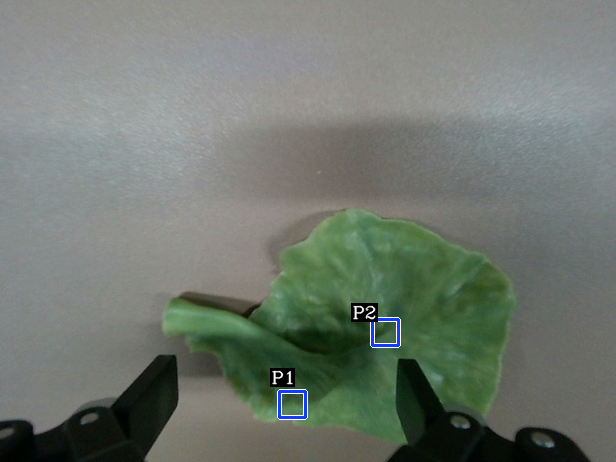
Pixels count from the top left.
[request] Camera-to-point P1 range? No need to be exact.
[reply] 166 millimeters
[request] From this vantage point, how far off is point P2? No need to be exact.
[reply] 165 millimeters
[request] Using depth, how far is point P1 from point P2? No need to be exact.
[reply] 53 millimeters
